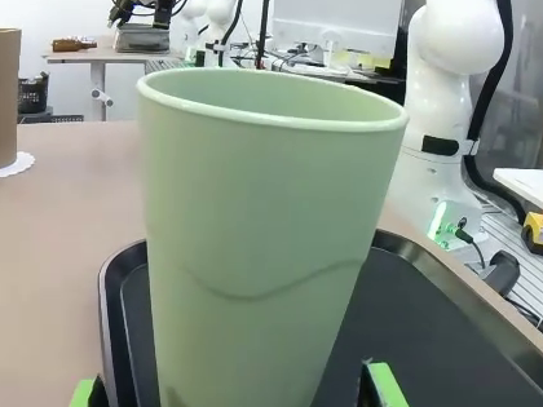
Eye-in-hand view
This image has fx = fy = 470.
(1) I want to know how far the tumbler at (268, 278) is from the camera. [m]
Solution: 0.128 m.
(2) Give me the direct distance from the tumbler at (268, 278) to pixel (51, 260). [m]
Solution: 0.252 m.
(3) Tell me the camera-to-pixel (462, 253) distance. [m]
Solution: 0.716 m.
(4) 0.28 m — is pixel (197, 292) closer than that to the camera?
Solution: Yes.
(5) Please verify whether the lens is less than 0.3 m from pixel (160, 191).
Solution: Yes.
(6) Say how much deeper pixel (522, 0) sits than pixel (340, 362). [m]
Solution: 2.504 m.
